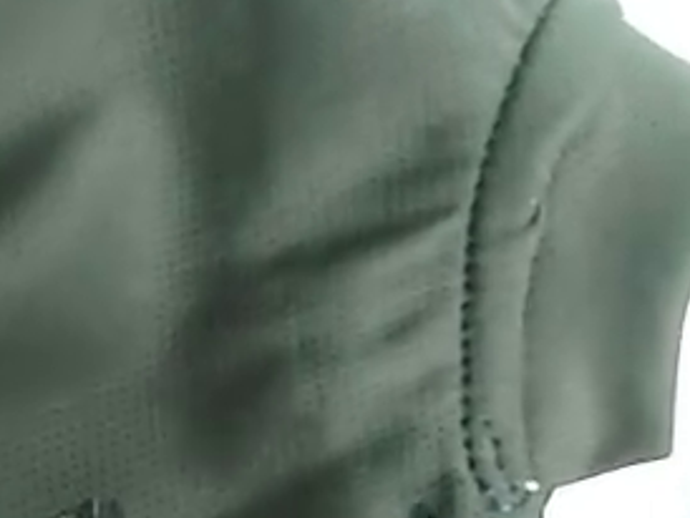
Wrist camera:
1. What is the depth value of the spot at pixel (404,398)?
14.1 cm
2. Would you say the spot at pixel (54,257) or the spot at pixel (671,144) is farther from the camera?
The spot at pixel (671,144)
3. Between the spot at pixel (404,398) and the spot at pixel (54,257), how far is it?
4.6 cm
